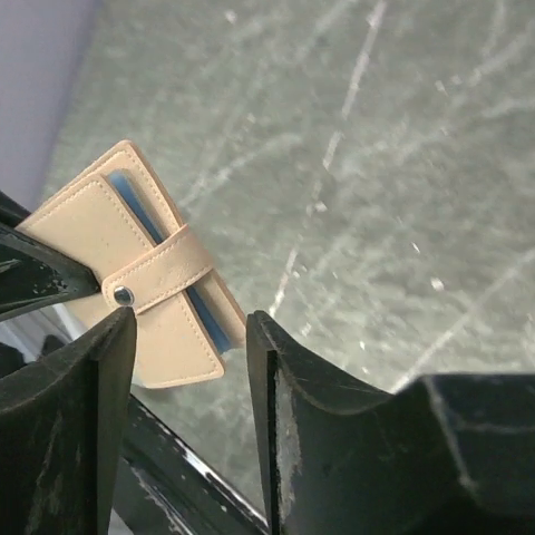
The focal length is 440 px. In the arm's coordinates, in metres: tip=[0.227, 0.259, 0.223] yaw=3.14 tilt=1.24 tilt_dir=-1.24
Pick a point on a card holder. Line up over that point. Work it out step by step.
Card holder: pixel (114, 220)
Going straight down, the gripper lands at: (416, 339)
Gap right in the image: about -0.043 m
Gap up in the image: about 0.041 m
Image right, in the arm's axes = (cos(yaw), sin(yaw)) = (cos(3.14), sin(3.14)) = (-1.000, 0.002)
Image up, in the arm's axes = (-sin(yaw), cos(yaw)) = (-0.002, -1.000)
Move = gap right * image right + gap up * image up = -0.043 * (-1.000, 0.002) + 0.041 * (-0.002, -1.000) = (0.043, -0.041) m
Target = tip + move = (0.227, 0.259) + (0.043, -0.041) = (0.270, 0.218) m
Length of the move = sqrt(0.043^2 + (-0.041)^2) = 0.059 m
Lined up before the move (within 0.02 m)? 0.059 >= 0.02, so no
